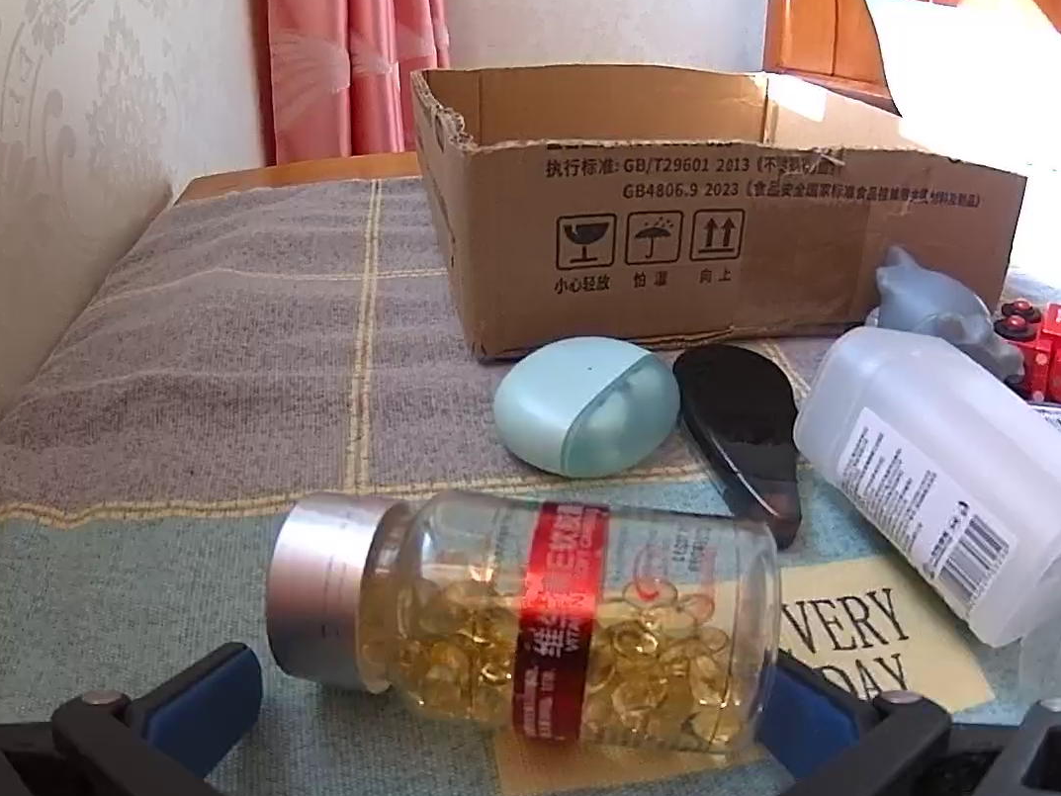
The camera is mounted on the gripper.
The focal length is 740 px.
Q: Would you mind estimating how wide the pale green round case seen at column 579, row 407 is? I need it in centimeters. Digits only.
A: 5.6
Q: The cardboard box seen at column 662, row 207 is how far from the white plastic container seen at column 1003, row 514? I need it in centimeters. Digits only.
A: 14.8
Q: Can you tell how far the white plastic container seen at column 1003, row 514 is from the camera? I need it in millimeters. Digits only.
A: 136
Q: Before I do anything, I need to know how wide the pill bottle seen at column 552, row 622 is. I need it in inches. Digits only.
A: 1.6
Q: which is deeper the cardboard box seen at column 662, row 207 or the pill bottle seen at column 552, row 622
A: cardboard box
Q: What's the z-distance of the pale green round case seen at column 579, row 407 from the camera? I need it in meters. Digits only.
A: 0.203
